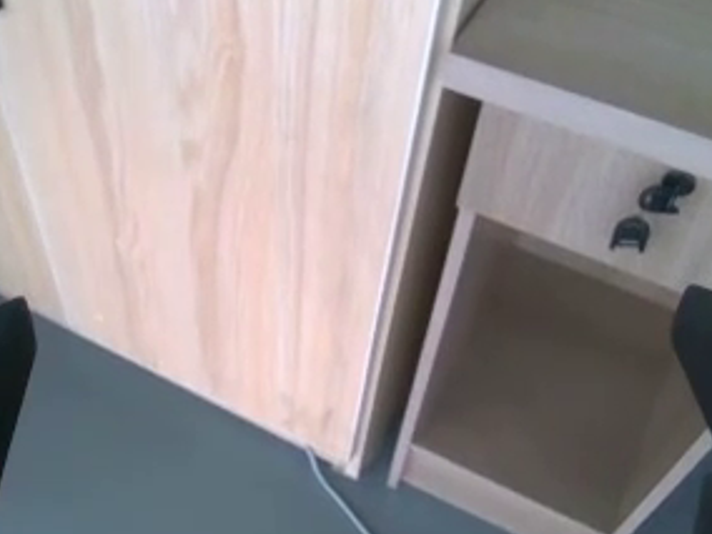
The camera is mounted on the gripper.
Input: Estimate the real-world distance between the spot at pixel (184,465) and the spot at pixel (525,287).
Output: 0.537 m
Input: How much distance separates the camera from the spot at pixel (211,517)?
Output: 1.029 m
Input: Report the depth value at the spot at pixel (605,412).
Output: 1.071 m
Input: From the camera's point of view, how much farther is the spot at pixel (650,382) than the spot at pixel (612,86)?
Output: 0.537 m
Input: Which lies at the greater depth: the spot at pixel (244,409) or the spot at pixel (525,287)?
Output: The spot at pixel (525,287)
